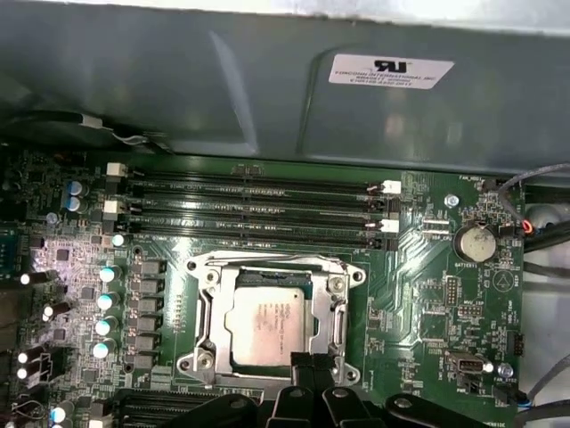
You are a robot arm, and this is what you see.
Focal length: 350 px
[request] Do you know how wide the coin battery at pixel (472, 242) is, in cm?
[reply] around 2.4 cm
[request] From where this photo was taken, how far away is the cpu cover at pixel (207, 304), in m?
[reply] around 0.194 m
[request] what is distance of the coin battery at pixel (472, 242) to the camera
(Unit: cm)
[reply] around 19.7 cm
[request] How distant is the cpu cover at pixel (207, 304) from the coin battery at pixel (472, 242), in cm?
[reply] around 15.2 cm
